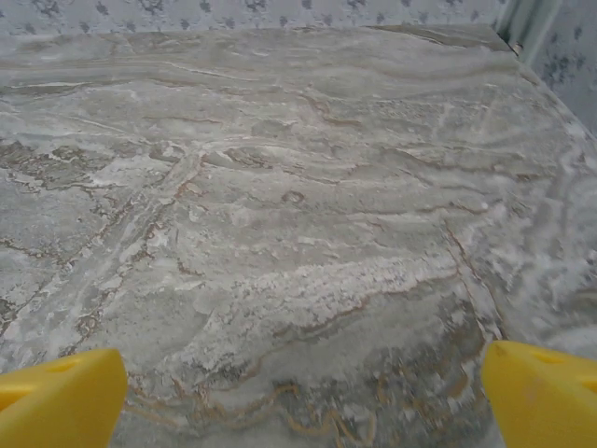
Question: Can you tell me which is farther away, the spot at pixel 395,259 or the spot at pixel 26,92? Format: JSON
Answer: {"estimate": "spot at pixel 26,92"}

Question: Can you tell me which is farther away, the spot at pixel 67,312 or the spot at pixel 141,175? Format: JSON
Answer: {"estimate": "spot at pixel 141,175"}

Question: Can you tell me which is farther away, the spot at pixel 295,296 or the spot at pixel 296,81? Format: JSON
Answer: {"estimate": "spot at pixel 296,81"}

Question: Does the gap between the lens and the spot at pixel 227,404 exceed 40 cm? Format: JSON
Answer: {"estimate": false}

